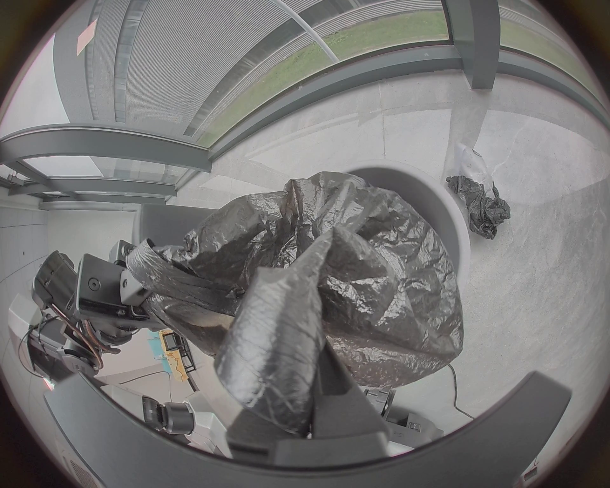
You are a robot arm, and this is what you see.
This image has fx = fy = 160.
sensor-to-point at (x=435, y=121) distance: 0.253 m
